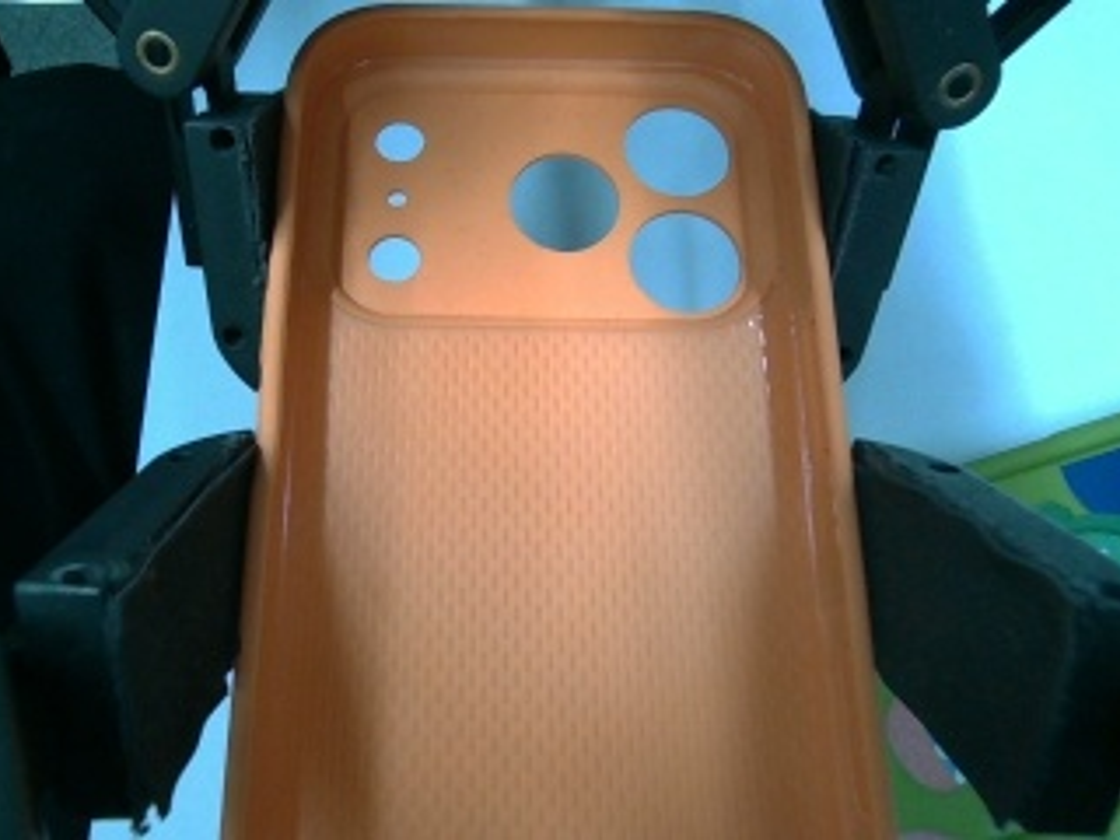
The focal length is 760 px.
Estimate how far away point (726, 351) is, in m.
0.098
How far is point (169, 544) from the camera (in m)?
0.064
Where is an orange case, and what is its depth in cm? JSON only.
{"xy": [558, 628], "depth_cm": 8.8}
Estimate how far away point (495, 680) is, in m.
0.087
